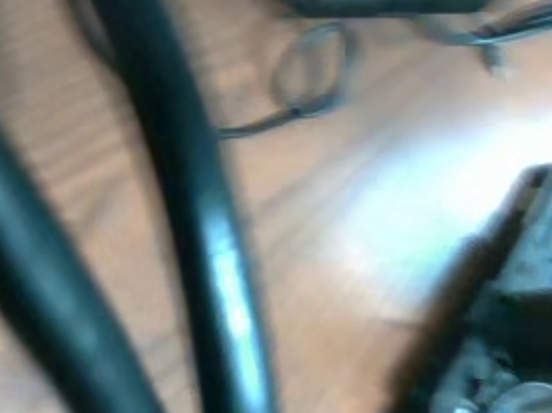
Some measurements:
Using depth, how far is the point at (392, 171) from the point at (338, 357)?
Close to 0.139 m.

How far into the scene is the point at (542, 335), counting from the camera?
Its depth is about 0.407 m.

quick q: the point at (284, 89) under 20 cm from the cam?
No.

